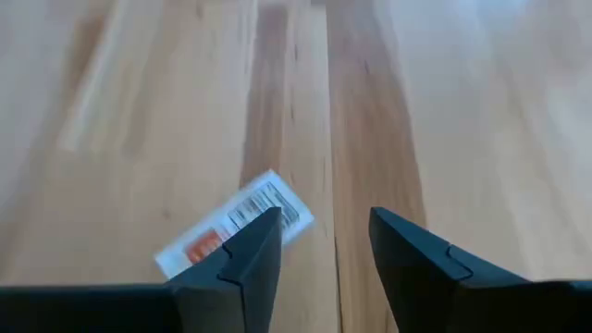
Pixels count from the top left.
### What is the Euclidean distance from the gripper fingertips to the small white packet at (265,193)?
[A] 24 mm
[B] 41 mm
B

